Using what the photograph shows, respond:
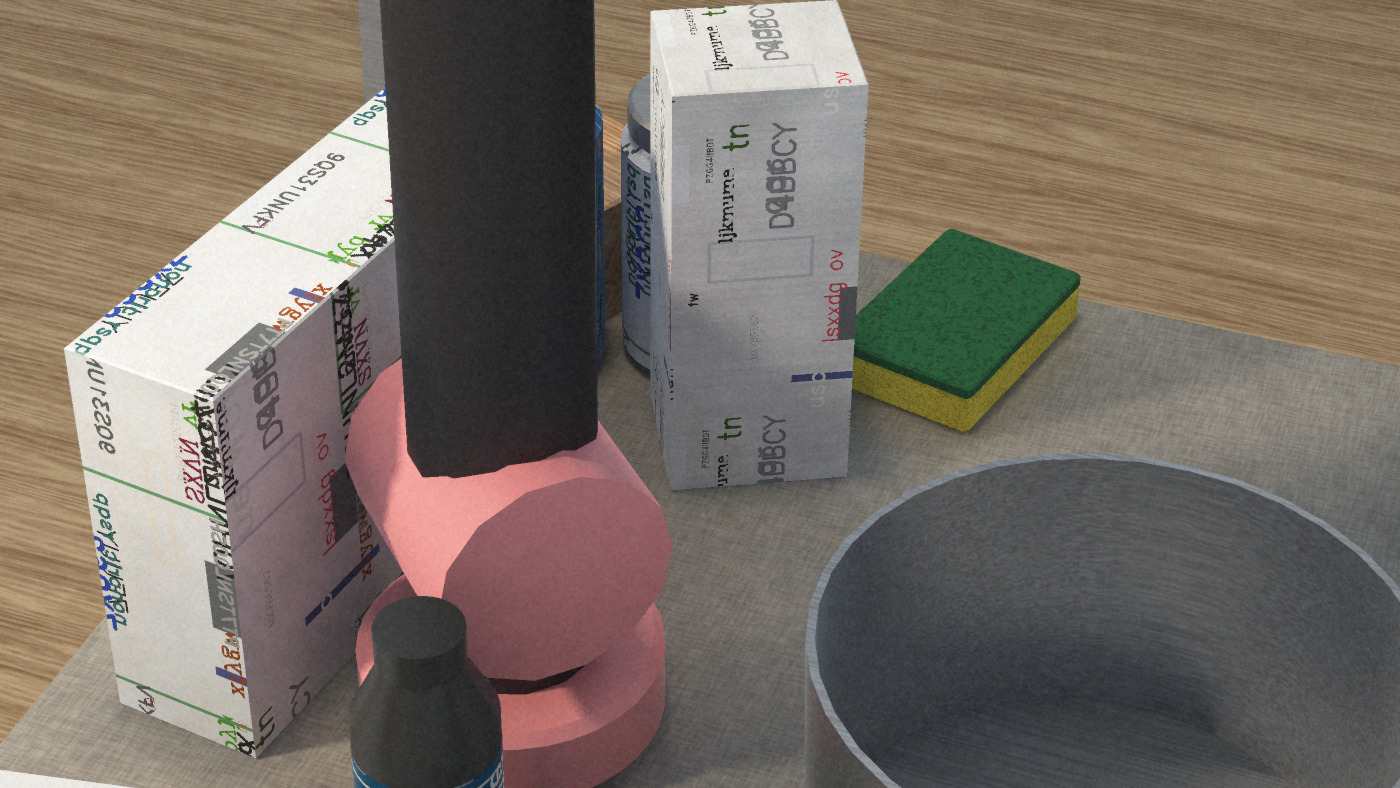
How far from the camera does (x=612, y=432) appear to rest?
1146 millimetres

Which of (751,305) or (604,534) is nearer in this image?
(604,534)

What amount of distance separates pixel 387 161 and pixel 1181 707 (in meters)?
0.353

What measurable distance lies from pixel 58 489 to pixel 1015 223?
103.0cm

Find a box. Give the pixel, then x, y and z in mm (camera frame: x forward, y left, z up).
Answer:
[754, 240], at (1046, -21, 59)

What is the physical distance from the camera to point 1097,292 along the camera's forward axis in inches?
109.74

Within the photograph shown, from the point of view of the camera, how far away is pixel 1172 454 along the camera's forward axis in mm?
1138

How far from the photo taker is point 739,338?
3.520 ft

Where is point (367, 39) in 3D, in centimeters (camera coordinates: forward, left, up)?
(288.9, 35.1, 37.4)

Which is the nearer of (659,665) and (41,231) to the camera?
(659,665)

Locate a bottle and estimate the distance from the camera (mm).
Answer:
(424, 705), 866 mm

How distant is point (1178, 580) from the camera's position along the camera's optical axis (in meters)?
0.971

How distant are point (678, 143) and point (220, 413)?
0.214 meters

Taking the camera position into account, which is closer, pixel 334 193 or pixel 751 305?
pixel 334 193

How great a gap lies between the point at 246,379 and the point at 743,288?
22.9 centimetres

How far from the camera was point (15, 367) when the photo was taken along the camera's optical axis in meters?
2.665

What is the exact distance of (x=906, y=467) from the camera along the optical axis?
1.129 metres

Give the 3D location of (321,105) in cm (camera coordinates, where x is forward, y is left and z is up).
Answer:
(306.5, 42.4, 32.3)

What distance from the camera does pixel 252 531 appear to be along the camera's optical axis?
3.079 feet
